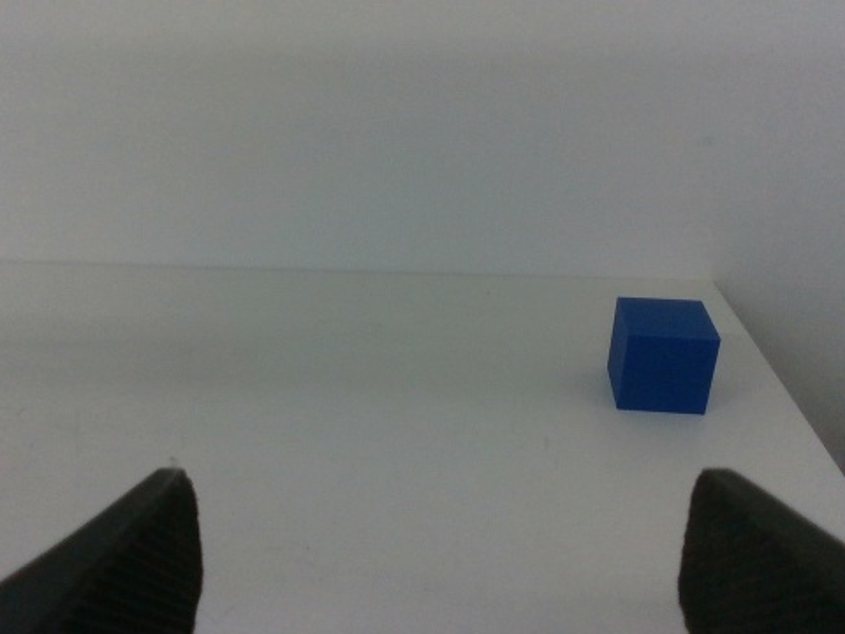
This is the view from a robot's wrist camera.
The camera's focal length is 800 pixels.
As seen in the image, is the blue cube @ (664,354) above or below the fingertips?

Above.

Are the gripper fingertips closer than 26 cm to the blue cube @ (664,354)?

No.

